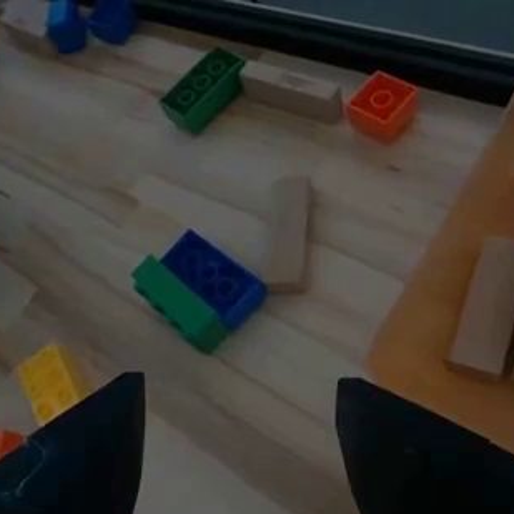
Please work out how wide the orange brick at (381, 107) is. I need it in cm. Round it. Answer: 4cm
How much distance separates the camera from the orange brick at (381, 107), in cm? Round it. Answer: 34cm
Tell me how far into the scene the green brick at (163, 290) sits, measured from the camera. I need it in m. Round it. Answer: 0.33m
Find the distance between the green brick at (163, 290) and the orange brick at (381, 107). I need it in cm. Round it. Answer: 18cm
